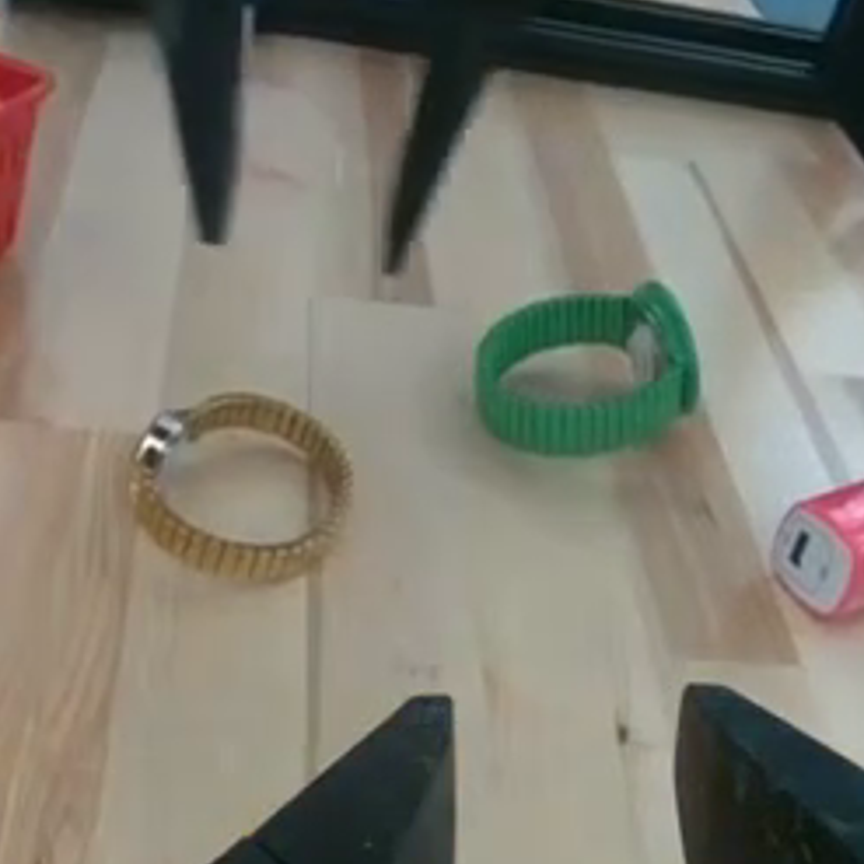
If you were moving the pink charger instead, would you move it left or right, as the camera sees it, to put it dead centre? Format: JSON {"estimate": "left"}
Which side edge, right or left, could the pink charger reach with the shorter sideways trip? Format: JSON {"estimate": "right"}
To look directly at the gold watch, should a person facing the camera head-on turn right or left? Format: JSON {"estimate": "right"}
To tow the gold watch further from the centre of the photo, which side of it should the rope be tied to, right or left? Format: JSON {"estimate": "left"}
